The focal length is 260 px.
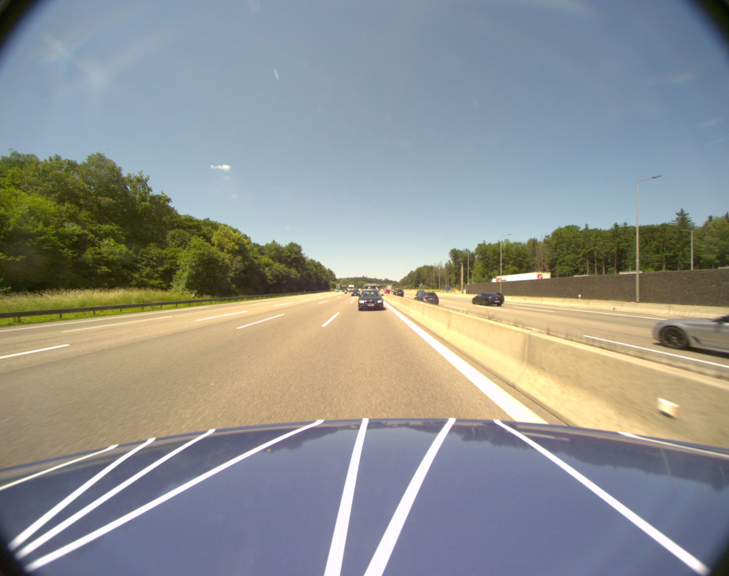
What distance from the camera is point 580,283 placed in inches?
1272

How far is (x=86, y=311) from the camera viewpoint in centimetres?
1778

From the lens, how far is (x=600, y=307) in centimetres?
2526

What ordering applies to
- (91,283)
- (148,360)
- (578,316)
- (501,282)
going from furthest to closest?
(501,282) → (91,283) → (578,316) → (148,360)

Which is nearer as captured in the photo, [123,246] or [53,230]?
[53,230]

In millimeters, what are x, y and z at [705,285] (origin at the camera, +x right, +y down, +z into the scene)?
(27026, -422, 20388)

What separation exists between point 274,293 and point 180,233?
31.5 meters

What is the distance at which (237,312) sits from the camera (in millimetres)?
19640

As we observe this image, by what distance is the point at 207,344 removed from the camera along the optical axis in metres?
8.18

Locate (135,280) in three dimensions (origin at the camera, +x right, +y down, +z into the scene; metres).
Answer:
(-32.99, -1.51, 36.60)

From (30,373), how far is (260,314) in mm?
12233

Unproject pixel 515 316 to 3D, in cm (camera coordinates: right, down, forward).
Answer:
(1040, 176, 1780)

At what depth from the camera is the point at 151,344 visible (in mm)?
8478

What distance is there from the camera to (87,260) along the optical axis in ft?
101

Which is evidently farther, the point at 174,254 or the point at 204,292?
the point at 174,254

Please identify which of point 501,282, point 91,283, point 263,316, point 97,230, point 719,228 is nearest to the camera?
point 263,316

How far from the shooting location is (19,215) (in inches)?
985

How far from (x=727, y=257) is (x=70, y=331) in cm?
14297

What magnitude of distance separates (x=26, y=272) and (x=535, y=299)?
56.7 meters

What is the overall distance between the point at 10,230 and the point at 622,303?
55.7m

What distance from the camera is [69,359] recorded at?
680 cm

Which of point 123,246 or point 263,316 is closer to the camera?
point 263,316

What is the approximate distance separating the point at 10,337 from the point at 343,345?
577 inches
